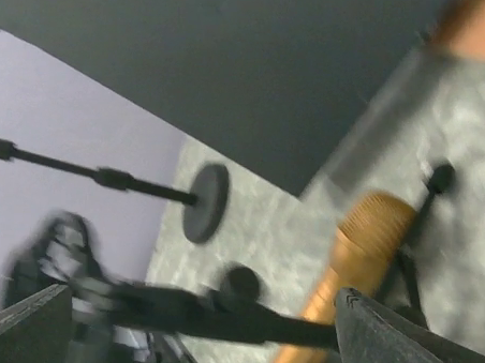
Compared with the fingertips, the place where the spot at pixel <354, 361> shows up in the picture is lower.
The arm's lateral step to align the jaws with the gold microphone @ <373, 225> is 9.8 cm to the right.
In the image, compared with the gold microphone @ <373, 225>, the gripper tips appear lower.
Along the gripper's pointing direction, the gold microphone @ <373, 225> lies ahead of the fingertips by 10.4 cm.
